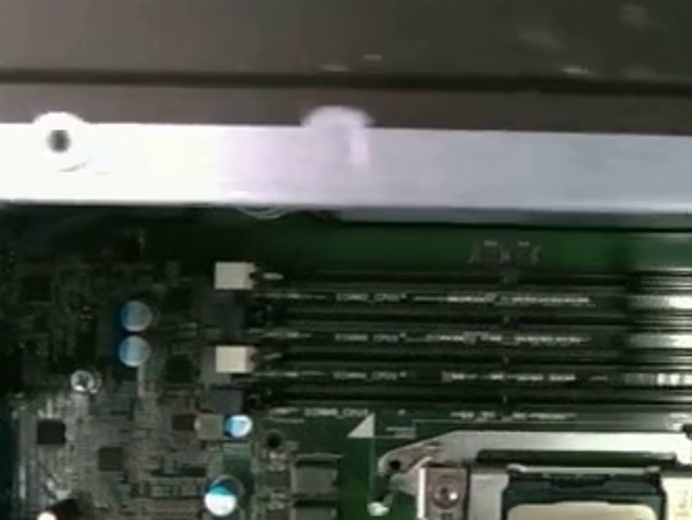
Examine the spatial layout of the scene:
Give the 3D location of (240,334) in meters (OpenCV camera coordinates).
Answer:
(-0.025, 0.018, 0.202)

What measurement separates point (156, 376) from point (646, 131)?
0.565 feet

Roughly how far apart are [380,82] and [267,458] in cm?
16.4

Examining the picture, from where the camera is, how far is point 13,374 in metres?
0.21

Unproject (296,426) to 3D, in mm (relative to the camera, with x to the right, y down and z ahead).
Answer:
(-13, 44, 217)

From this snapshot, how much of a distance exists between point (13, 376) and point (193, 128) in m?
0.17

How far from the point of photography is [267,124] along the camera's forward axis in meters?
0.07

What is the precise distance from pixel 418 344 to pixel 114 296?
80 mm

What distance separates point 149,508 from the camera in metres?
0.22

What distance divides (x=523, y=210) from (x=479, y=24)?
0.02 meters

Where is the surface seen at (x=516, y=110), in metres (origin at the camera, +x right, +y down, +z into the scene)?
(0.014, -0.012, 0.069)

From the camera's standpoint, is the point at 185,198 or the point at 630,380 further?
the point at 630,380

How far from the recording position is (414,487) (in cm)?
21.5

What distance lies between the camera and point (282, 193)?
70 mm

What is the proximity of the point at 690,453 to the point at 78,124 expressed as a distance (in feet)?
0.63

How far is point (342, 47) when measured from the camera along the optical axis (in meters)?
0.07

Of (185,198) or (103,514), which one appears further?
(103,514)

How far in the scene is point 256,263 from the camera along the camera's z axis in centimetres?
21.6

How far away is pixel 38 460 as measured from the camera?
0.22 meters

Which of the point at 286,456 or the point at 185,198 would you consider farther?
the point at 286,456

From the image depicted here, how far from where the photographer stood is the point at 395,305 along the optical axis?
21.6 cm
